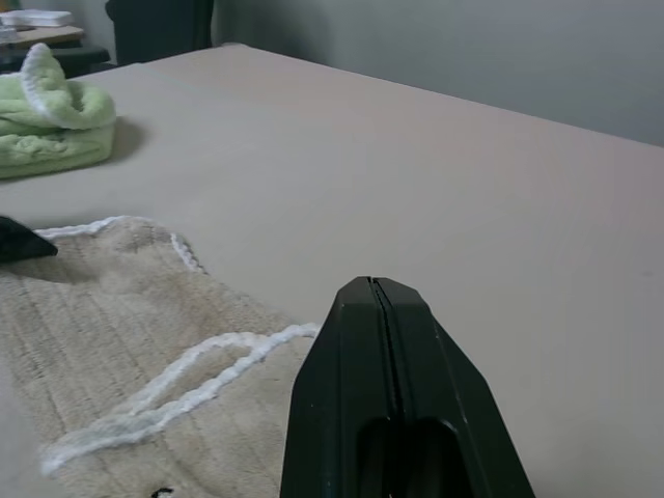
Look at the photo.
Which is the far one, pixel column 174, row 483 or pixel column 358, row 336? Answer: The farther one is pixel column 174, row 483.
Could you work out the distance between pixel column 203, row 229 and pixel column 358, row 336? Answer: ~0.255m
Tell me the distance between the camera and pixel column 72, row 245. Answer: Depth: 0.257m.
